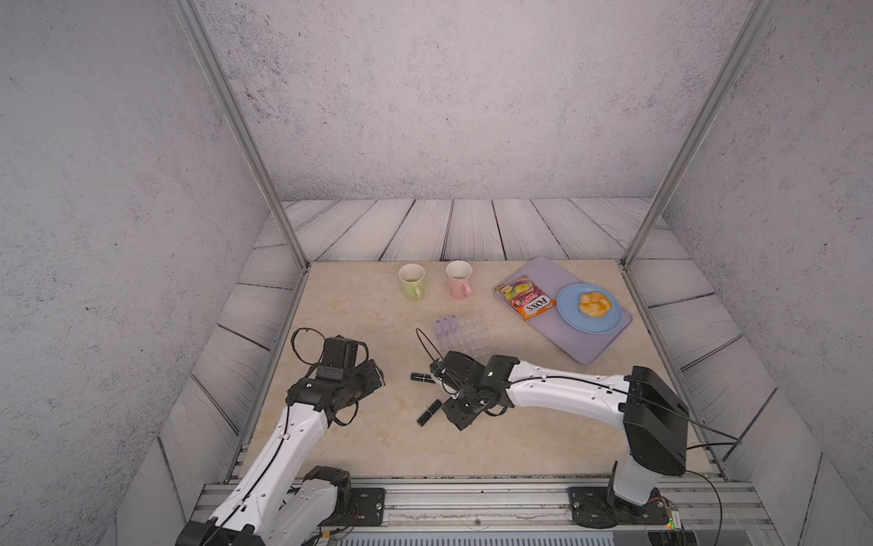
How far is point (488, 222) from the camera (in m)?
1.14
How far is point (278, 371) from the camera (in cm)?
97.5
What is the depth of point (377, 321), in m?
1.08
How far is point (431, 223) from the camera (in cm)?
114.6
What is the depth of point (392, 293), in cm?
115.6
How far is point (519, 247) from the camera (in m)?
1.23
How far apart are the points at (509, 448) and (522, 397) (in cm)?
35.0
